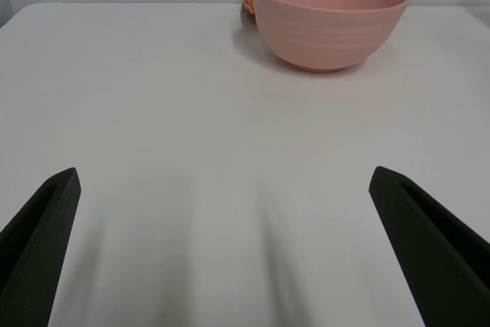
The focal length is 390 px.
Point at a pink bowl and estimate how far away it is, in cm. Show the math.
Location: (327, 15)
Endpoints: (257, 24), (396, 24)
Apparent span = 396 − 257 = 139 px
Real span ≈ 12.4 cm
Distance = focal length × real span ÷ apparent span = 390 × 12.4 ÷ 139 = 34.8 cm
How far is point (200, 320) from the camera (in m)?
0.192
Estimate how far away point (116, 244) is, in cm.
22.8
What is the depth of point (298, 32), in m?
0.344
